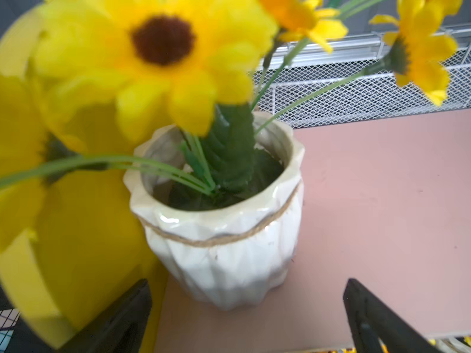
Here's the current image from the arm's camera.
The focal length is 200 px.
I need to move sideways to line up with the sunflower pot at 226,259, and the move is 0.3 in left.
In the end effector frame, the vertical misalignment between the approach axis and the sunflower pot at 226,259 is 0.9 in up.
